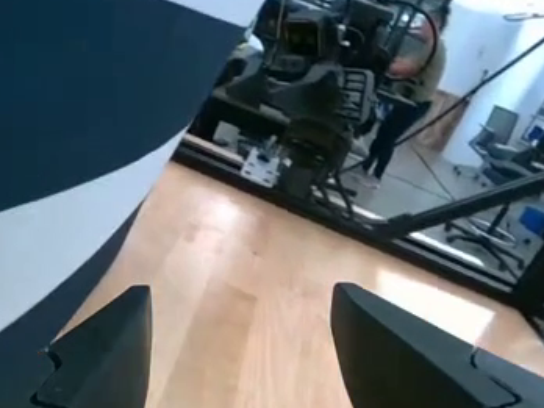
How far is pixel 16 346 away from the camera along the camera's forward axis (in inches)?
8.04

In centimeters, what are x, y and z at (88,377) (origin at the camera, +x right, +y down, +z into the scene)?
(-2.4, 2.3, 6.2)

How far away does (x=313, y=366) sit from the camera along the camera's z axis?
16.70 inches

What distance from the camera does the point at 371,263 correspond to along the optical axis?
70.8 centimetres

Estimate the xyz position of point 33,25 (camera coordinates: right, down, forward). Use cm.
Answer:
(-4.9, -3.7, 9.8)

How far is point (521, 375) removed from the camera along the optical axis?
0.07m

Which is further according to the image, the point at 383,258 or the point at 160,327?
the point at 383,258

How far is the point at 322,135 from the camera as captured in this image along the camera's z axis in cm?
74.5

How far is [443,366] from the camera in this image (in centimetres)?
7.2

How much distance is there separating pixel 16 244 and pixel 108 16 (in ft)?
0.24

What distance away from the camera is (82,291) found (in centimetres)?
28.4

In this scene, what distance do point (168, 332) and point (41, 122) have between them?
28.6cm

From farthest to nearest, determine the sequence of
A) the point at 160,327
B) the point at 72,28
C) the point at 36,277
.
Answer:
the point at 160,327 → the point at 36,277 → the point at 72,28

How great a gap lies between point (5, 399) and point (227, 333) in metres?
0.36

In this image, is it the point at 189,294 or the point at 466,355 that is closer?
the point at 466,355

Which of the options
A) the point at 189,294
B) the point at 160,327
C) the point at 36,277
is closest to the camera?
the point at 36,277

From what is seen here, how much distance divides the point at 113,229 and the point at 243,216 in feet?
1.30

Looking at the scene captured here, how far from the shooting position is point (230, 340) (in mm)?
406

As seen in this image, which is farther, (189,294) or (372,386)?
(189,294)

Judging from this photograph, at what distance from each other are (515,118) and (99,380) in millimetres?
5774

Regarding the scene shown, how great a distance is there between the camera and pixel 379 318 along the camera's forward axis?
9.0 centimetres

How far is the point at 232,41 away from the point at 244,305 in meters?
0.28

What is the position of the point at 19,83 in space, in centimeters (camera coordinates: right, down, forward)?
(-5.5, -2.6, 10.4)
